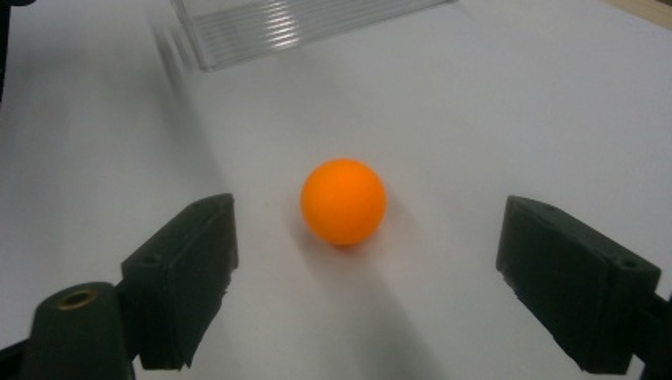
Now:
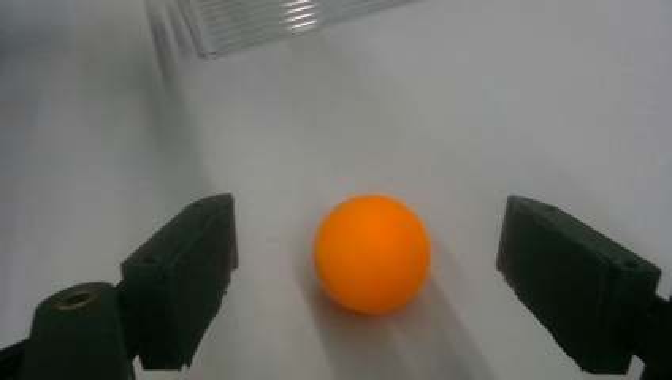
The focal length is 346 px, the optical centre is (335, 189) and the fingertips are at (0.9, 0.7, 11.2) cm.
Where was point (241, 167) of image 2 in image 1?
[245, 163]
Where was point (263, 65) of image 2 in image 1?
[256, 75]
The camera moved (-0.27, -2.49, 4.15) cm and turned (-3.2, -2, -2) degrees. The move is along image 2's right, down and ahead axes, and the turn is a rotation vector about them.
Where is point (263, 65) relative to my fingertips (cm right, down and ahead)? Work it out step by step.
In image 1: (256, 75)
Lens distortion: small
Without the rotation = (256, 75) rotated by (3.2, 2, 2) degrees = (272, 52)
Shift in y = 52 - 65 = -13 px
Pixels from centre = 52 - 189 = -137 px
Depth = (focal length · move down - pixels from centre · move ahead) / shift = (346 · (-2.49) - (-137) · 4.15) / (-13) = (-861.54 - (-568.55)) / (-13) = -292.99 / (-13) = 22.5 cm
Right of the camera = (x - centre x) · depth / focal length = (263 - 335) · 22.5 / 346 = -4.7 cm
Down from the camera = (y - centre y) · depth / focal length = (65 - 189) · 22.5 / 346 = -8.1 cm
From the fingertips = (right, down, depth) - fingertips = (-4.7, -8.1, 22.5) - (0.9, 0.7, 11.2) = (-5.6, -8.8, 11.3) cm
If I closed now, would that point be between the fingertips? no
